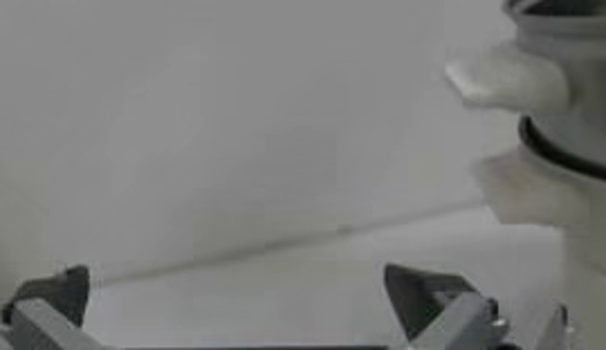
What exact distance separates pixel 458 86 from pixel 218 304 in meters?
0.339

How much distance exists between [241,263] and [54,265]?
0.623 ft

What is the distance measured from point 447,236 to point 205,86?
0.834ft

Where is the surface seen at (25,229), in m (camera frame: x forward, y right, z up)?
(0.713, -0.277, -0.056)

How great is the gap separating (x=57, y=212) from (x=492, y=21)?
0.446 metres

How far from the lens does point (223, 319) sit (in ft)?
2.023

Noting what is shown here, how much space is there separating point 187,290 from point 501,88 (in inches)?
15.81

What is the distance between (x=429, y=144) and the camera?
70.8 centimetres

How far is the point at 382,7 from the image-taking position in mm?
666

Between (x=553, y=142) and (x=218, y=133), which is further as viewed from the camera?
(x=218, y=133)

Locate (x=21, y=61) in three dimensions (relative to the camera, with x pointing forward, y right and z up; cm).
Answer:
(66.1, -26.6, 10.6)

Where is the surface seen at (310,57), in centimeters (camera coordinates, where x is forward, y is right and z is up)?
(67.6, 0.6, 10.8)

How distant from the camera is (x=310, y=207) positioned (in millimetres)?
722

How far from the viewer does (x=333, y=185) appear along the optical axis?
71.6cm

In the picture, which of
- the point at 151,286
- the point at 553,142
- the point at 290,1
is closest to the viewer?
the point at 553,142

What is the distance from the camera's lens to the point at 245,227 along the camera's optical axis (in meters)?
0.725

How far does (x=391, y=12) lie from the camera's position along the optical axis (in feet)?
2.189

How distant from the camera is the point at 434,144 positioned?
27.89 inches

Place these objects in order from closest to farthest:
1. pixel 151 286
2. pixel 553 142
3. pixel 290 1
pixel 553 142 → pixel 290 1 → pixel 151 286

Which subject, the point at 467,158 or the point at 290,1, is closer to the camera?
the point at 290,1

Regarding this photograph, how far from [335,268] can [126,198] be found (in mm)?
211

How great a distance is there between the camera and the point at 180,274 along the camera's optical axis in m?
0.718

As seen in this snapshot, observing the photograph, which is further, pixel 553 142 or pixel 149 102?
pixel 149 102
